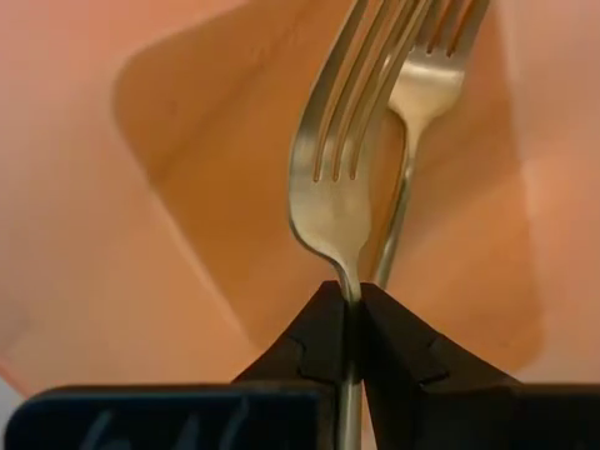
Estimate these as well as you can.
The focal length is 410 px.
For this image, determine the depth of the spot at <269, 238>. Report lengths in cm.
13.1 cm
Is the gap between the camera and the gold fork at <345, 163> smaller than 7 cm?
No
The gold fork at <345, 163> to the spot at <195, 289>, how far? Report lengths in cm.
7.0 cm
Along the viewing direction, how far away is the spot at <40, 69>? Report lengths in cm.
10.4 cm
